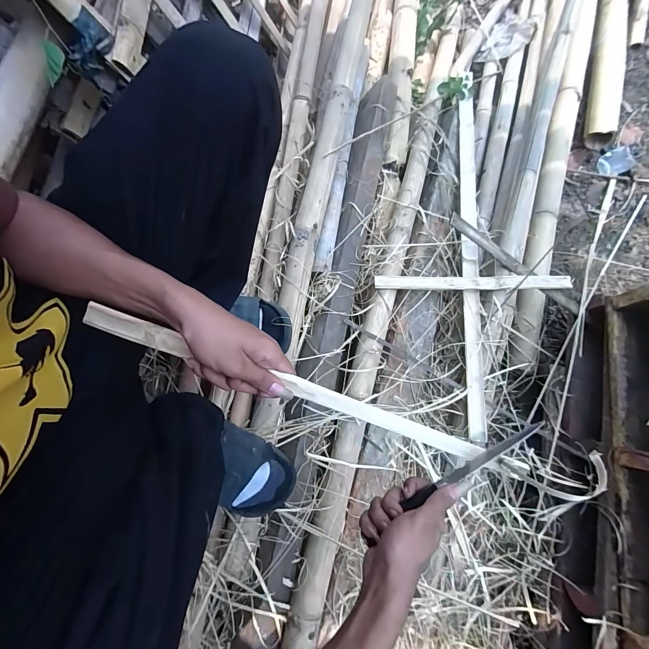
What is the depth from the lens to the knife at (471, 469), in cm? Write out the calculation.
Edge pixels: (402, 508), (543, 422)
Physical size parallel to the image plane: about 17.8 cm
Size in the image = sqrt((543 - 402)^2 + (508 - 422)^2) = 165 px
Focal length: about 330 px
Depth = focal length * physical size / size in the image = 330 * 17.8 / 165 = 35.6 cm
